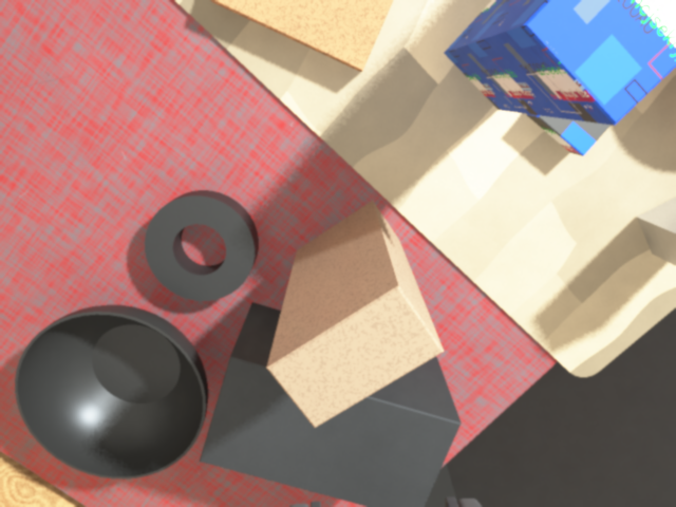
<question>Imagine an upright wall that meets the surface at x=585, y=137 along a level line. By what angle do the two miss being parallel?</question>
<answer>about 90°</answer>
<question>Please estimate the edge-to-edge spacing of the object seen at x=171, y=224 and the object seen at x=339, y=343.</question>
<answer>about 24 mm</answer>
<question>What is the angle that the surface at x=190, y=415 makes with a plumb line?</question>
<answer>about 33°</answer>
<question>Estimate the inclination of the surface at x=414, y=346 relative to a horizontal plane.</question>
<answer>about 0°</answer>
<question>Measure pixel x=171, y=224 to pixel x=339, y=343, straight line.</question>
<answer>about 169 mm</answer>
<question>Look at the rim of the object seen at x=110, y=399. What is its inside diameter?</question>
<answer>about 110 mm</answer>
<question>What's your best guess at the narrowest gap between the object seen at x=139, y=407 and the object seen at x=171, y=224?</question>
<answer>about 16 mm</answer>
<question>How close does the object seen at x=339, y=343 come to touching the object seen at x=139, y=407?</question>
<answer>about 79 mm</answer>
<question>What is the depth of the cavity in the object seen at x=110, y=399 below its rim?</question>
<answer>about 43 mm</answer>
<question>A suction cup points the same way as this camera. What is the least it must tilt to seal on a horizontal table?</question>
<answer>about 17°</answer>
